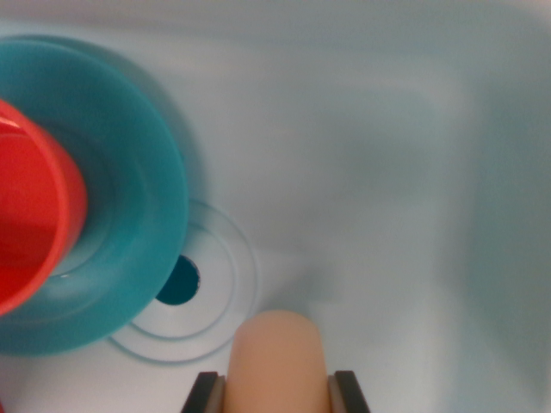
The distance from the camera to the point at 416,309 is nineteen centimetres.
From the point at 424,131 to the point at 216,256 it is eight centimetres.
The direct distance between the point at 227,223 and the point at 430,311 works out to eight centimetres.
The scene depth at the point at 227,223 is eighteen centimetres.
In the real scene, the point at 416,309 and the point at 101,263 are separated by eleven centimetres, point to point.
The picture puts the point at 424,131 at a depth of eighteen centimetres.
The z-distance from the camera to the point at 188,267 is eighteen centimetres.
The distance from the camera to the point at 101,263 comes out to seventeen centimetres.
